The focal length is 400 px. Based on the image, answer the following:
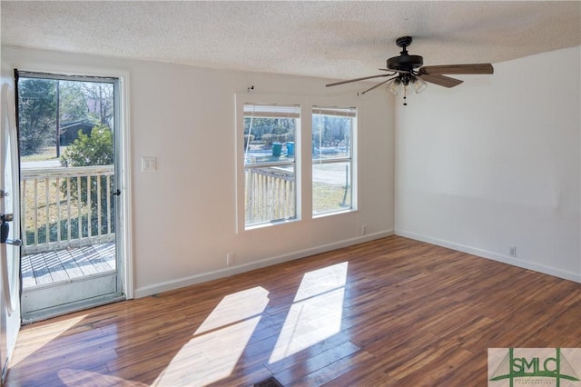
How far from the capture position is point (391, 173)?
570 cm

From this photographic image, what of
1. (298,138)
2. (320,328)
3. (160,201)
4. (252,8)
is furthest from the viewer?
(298,138)

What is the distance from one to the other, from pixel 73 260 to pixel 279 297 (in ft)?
6.54

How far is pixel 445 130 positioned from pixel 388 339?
3.09m

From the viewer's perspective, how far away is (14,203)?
2828 millimetres

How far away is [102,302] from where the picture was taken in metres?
3.49

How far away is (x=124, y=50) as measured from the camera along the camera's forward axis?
10.4 feet

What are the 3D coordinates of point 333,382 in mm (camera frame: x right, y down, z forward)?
(255, 1115, 2344)

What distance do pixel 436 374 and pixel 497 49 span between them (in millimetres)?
2834

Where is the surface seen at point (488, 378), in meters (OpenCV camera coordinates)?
(1.18, 1.10, 2.36)

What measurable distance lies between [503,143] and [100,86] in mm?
4144

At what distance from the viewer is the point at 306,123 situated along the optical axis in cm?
466

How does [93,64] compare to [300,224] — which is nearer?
[93,64]

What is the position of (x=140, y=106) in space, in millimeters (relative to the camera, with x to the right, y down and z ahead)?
(-1334, -770, 3518)

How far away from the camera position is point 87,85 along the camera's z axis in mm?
3414

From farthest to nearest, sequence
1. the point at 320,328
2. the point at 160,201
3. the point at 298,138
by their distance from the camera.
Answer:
1. the point at 298,138
2. the point at 160,201
3. the point at 320,328

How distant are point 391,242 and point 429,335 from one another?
2.62 meters

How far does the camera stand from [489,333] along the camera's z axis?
289cm

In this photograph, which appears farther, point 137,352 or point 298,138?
point 298,138

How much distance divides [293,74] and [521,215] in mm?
2941

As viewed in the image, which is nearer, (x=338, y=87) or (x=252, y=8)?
(x=252, y=8)

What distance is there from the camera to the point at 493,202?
14.9 feet

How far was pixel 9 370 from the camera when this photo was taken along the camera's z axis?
2496 millimetres
